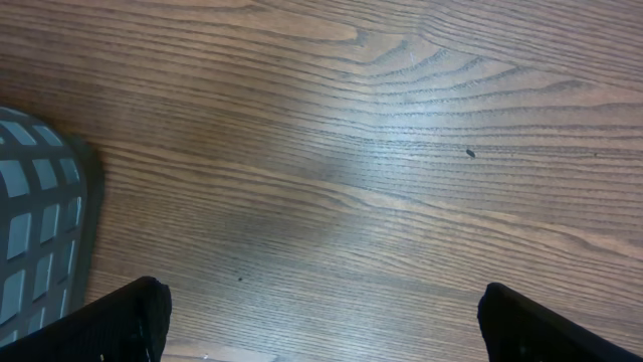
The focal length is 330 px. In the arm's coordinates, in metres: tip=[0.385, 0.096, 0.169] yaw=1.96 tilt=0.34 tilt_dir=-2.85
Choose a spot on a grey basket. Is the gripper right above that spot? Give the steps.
Grey basket: pixel (47, 186)
Going straight down, the gripper lands at: (314, 197)
Offset right in the picture ≈ -0.152 m
Offset up in the picture ≈ 0.019 m
Picture right, in the arm's axes = (cos(yaw), sin(yaw)) = (cos(1.96), sin(1.96)) = (-0.379, 0.925)
Picture up, in the arm's axes = (-sin(yaw), cos(yaw)) = (-0.925, -0.379)
Move = offset right × picture right + offset up × picture up = -0.152 × (-0.379, 0.925) + 0.019 × (-0.925, -0.379) = (0.040, -0.148) m
New position = tip + move = (0.385, 0.096) + (0.040, -0.148) = (0.425, -0.052) m
Distance to move = √(0.040² + (-0.148)²) = 0.153 m
Lined up (within 0.02 m)? 0.153 ≥ 0.02, so no
